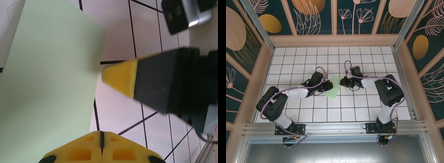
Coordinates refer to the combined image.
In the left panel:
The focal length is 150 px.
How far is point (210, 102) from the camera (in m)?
0.109
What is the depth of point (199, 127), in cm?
11.4
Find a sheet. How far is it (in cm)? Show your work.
Position in the image: (48, 91)
Endpoints: (1, 77), (93, 107)
Apparent size = sqrt((93 - 1)**2 + (107 - 77)**2) = 97 px
True size ~ 9.7 cm
Depth = focal length * true size / apparent size = 150 * 9.7 / 97 = 15.0 cm
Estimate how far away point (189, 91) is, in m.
0.132
